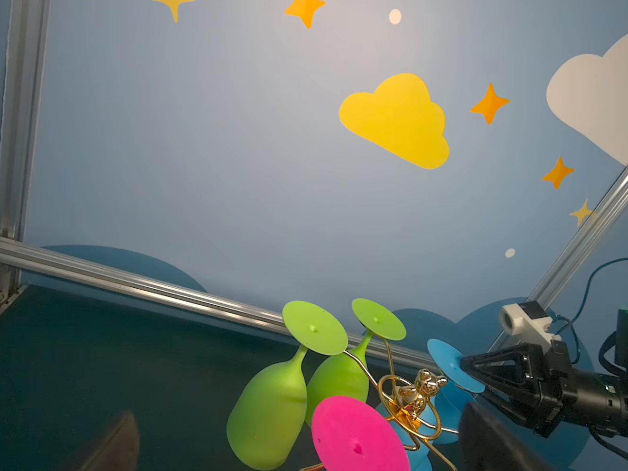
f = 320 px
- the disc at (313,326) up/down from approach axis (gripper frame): Down 14.1 centimeters
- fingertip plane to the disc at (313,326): 20.1 centimeters
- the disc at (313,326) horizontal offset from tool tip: Right 2.2 centimeters
